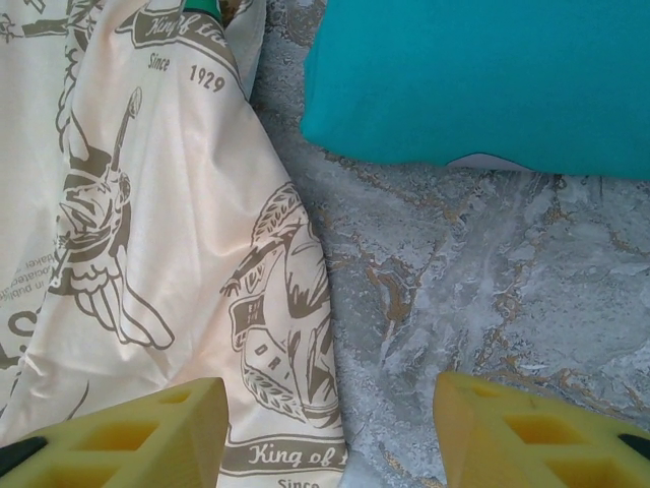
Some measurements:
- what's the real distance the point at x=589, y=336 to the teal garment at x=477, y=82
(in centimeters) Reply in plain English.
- The distance from the point at x=589, y=336 to the teal garment at x=477, y=82 is 11.7 centimeters.
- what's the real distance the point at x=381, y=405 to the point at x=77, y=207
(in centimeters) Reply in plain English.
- The distance from the point at x=381, y=405 to the point at x=77, y=207 is 19.6 centimeters.
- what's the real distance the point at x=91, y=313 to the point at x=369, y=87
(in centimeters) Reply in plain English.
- The distance from the point at x=91, y=313 to the point at x=369, y=87 is 18.8 centimeters.
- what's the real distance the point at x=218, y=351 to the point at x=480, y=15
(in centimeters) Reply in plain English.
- The distance from the point at x=218, y=351 to the point at x=480, y=15 is 18.6 centimeters.
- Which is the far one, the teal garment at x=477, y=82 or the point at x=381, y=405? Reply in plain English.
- For the teal garment at x=477, y=82 versus the point at x=381, y=405, the deeper object is the point at x=381, y=405.
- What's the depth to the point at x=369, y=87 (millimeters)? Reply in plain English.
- The distance between the lens and the point at x=369, y=87 is 167 millimeters.
